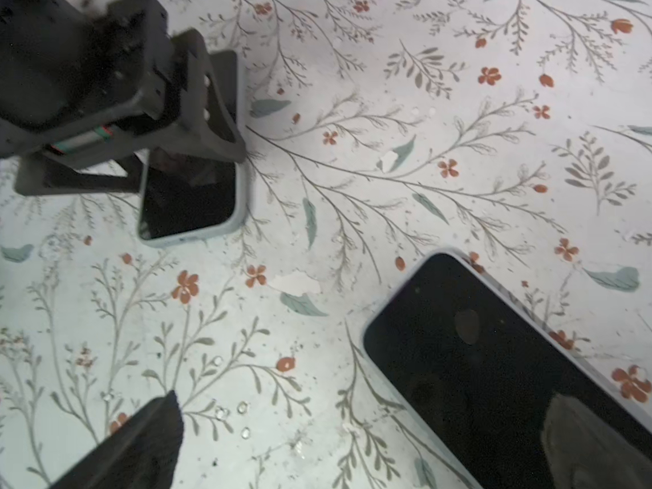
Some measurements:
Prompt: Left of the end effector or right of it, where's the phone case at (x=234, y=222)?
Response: left

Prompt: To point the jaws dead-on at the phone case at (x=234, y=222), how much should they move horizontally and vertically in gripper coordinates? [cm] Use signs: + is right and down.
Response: -8.8, 3.4

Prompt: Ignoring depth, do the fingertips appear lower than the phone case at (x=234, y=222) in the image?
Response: yes

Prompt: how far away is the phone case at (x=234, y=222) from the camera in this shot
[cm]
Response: 25.2

